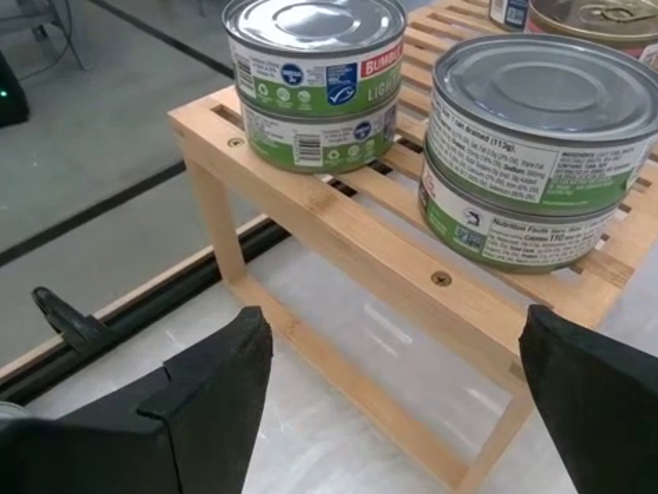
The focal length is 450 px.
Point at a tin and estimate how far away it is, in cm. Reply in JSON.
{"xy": [520, 242], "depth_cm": 17.1}
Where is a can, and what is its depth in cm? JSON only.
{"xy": [314, 47], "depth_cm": 18.5}
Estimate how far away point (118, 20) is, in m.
2.814
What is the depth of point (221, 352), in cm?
8.0
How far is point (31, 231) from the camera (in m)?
1.547
